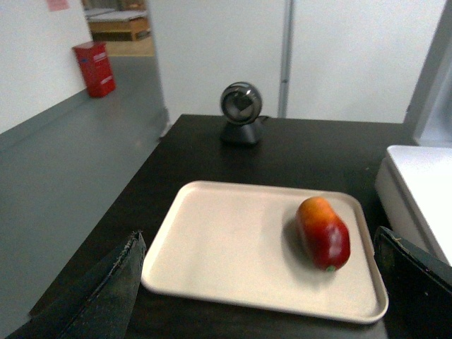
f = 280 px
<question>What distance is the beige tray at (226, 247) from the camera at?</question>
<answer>About 41.0 cm from the camera.</answer>
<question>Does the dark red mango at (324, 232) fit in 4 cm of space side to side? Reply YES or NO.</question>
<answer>NO</answer>
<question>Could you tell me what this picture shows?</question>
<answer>A shiny red and orange fruit-like object sits on a cream-colored tray on a dark table, with a small round camera-like device standing behind it.</answer>
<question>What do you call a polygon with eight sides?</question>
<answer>An octagon</answer>
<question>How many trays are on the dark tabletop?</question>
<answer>There is one tray.</answer>
